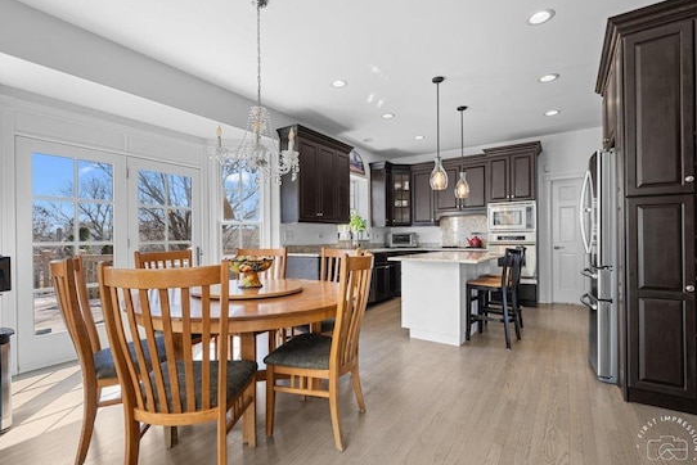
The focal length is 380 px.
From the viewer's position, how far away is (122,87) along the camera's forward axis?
293 cm

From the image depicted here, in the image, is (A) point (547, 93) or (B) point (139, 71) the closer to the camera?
(B) point (139, 71)

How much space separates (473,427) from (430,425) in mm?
245

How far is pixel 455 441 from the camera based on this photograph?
2.02 metres

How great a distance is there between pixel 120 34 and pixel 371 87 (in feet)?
7.53

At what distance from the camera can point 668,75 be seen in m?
2.42

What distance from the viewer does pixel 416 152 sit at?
7.05 meters

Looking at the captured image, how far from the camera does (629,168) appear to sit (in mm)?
2522

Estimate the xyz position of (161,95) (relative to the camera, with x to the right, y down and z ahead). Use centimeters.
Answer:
(-165, -120, 323)

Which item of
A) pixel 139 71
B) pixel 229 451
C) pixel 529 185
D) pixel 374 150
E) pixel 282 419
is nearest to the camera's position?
pixel 229 451

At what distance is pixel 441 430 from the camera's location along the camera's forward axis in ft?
6.98

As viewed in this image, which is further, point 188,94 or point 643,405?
point 188,94

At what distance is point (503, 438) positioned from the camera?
80.8 inches

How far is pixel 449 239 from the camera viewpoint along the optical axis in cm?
692

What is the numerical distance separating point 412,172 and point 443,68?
3.52 m

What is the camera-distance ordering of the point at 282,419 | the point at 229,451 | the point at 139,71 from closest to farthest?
the point at 229,451, the point at 282,419, the point at 139,71

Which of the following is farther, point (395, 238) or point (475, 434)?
point (395, 238)

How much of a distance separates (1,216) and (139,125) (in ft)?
4.78

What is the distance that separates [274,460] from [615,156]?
2938 mm

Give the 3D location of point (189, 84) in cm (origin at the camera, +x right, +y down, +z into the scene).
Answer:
(-152, -141, 350)

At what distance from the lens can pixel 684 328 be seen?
7.77 feet

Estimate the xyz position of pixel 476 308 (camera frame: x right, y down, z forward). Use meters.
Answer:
(1.55, 0.93, 4.65)

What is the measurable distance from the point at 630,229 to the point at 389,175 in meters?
4.74
